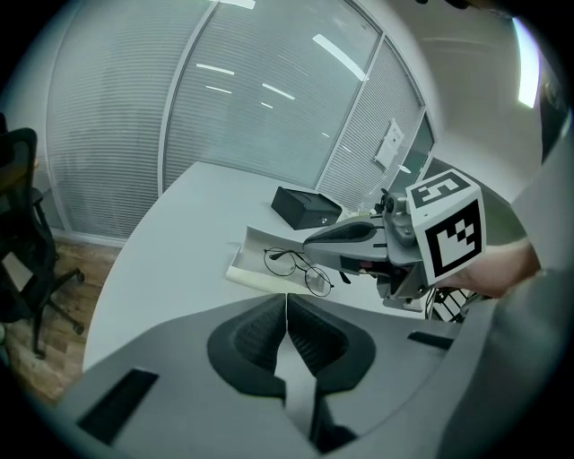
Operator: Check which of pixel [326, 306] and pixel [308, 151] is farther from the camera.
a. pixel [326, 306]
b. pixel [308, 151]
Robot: b
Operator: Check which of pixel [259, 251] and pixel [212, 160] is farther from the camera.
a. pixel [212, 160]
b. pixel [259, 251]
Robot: a
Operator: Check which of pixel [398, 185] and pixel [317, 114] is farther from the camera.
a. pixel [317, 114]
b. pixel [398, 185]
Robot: b
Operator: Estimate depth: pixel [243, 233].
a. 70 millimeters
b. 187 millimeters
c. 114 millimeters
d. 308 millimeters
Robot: d
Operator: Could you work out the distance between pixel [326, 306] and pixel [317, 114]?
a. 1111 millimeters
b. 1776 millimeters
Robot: a
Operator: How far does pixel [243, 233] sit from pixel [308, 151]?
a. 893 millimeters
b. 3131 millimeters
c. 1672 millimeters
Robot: a
